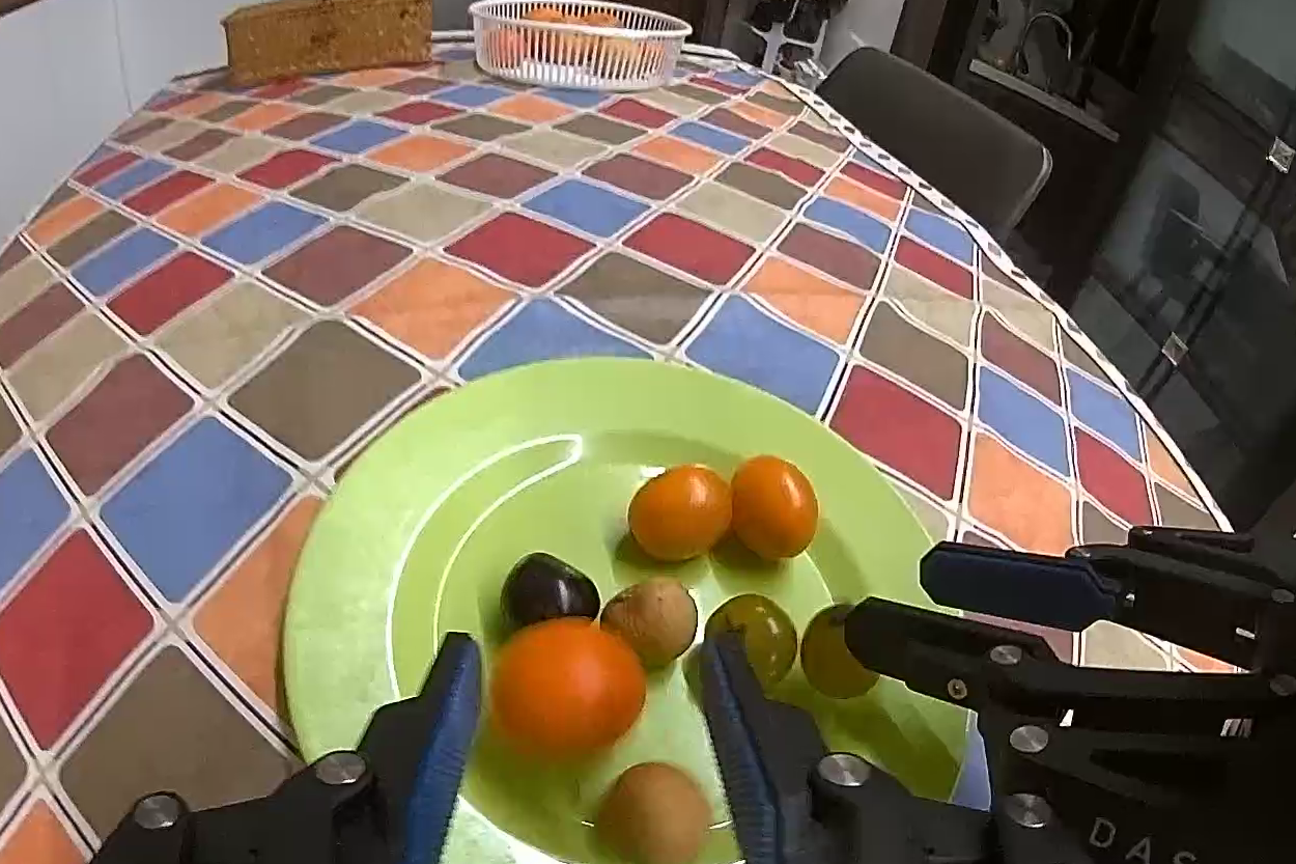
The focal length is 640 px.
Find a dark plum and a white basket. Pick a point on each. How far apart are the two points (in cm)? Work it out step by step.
Dark plum: pixel (550, 590), depth ≈ 17.9 cm
White basket: pixel (579, 40), depth ≈ 54.2 cm
Gap across the image ≈ 49.2 cm
Depth gap = 54.2 − 17.9 = 36.3 cm
Straight-line distance = √(gap across the image² + depth gap²) = √(49.2² + 36.3²) = 61.1 cm
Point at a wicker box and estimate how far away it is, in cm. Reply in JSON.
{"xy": [330, 30], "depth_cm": 54.9}
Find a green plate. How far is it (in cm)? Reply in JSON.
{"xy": [413, 510], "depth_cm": 20.2}
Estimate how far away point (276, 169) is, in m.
0.401
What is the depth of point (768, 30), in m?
1.545
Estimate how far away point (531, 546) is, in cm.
21.1
